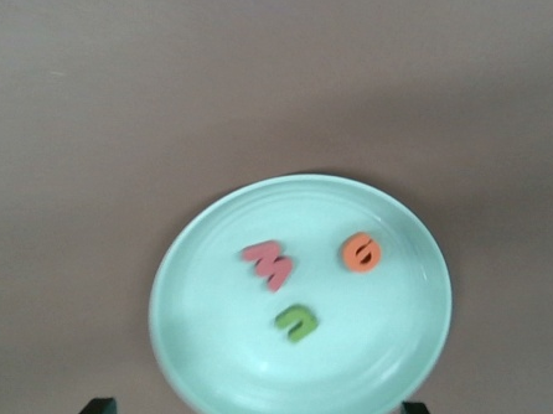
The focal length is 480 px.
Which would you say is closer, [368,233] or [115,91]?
[115,91]

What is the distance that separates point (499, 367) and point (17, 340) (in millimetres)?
361

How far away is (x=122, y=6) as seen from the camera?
0.926ft

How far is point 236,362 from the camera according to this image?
0.345 meters

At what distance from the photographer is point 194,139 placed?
0.304 metres

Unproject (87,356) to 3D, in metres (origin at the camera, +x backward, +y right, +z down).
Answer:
(-0.348, -0.138, 0.109)

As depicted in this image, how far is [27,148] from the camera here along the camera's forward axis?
0.996 feet

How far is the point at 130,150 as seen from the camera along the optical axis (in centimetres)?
30.5

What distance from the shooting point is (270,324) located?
338 mm

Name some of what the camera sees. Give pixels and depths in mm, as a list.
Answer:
- green plate (192, 348): 334 mm

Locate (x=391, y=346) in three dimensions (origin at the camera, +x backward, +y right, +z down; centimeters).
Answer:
(-34.4, 8.4, 10.3)

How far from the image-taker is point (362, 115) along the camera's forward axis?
30.3cm

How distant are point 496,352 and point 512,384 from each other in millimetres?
36

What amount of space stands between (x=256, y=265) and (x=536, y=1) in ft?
0.777

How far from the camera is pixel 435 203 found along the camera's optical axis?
0.321m

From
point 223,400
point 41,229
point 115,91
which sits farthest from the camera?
point 223,400

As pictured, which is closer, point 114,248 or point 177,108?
point 177,108

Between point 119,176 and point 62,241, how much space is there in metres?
0.061
